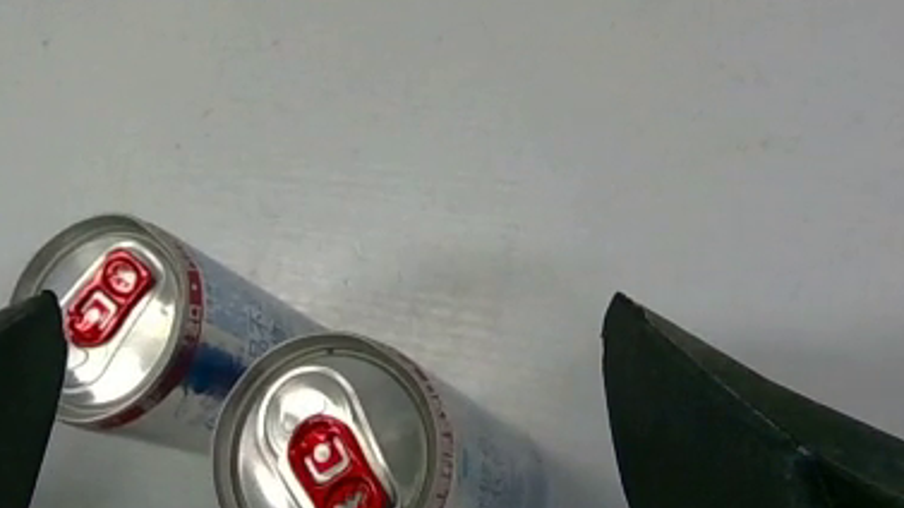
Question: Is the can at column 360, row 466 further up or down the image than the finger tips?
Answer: The can at column 360, row 466 is further down in the image.

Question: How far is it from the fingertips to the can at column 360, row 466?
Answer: The can at column 360, row 466 is 52 millimetres away.

